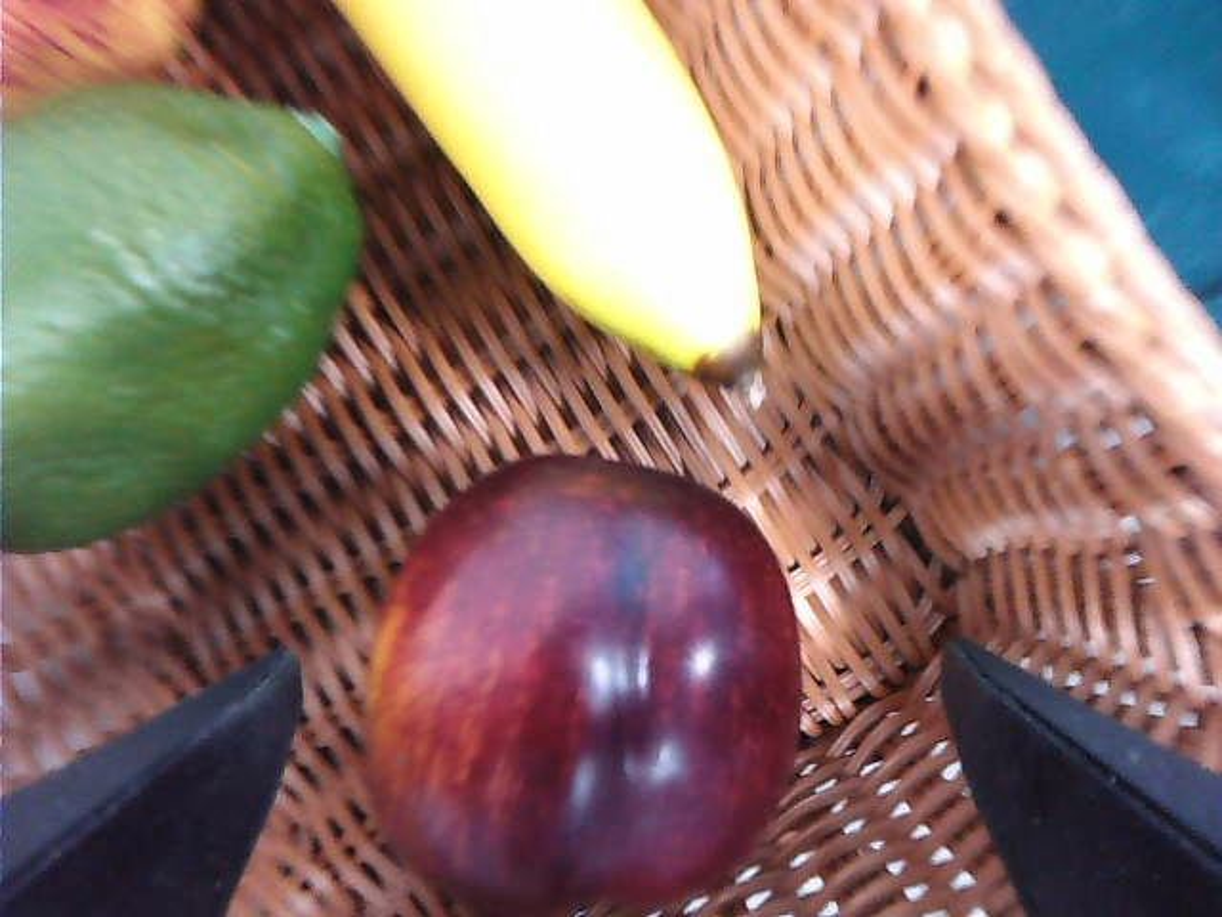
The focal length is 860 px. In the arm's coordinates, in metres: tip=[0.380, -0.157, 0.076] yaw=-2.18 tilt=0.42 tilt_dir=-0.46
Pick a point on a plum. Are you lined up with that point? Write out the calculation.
Plum: pixel (583, 679)
Going straight down, the gripper lands at: (632, 668)
Error right in the picture: about -0.006 m
Error up in the picture: about 0.001 m
Picture right, in the arm's axes = (cos(yaw), sin(yaw)) = (cos(-2.18), sin(-2.18)) = (-0.572, -0.820)
Picture up, in the arm's axes = (-sin(yaw), cos(yaw)) = (0.820, -0.572)
Move = error right * picture right + error up * picture up = -0.006 * (-0.572, -0.820) + 0.001 * (0.820, -0.572) = (0.004, 0.004) m
New position = tip + move = (0.380, -0.157) + (0.004, 0.004) = (0.384, -0.153) m
Length of the move = sqrt(0.004^2 + 0.004^2) = 0.006 m
Lined up (within 0.02 m)? 0.006 < 0.02, so yes
